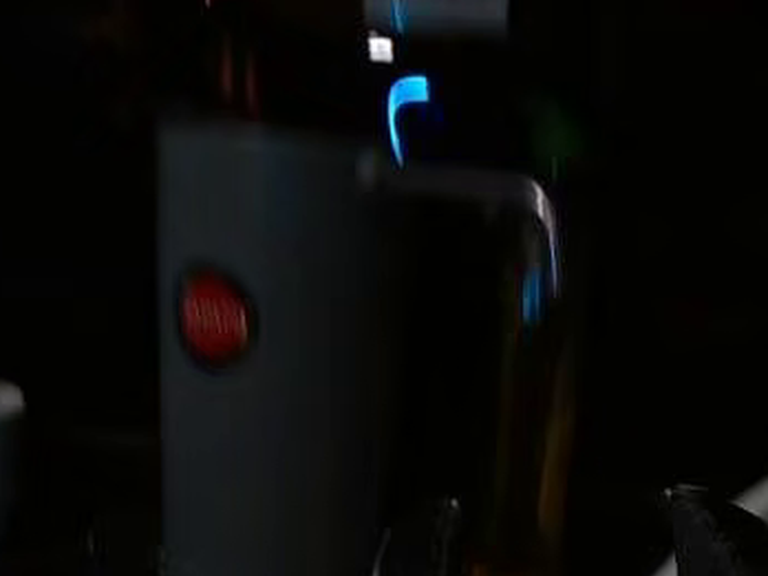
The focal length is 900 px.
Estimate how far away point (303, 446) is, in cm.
41.9
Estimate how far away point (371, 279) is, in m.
0.41
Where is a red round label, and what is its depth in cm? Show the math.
Position in the image: (215, 310)
Edge pixels: (216, 274), (216, 365)
Apparent span = 365 - 274 = 91 px
True span ≈ 4.1 cm
Depth = focal length · true span / apparent span = 900 · 4.1 / 91 = 40.5 cm
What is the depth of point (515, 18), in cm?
50.1
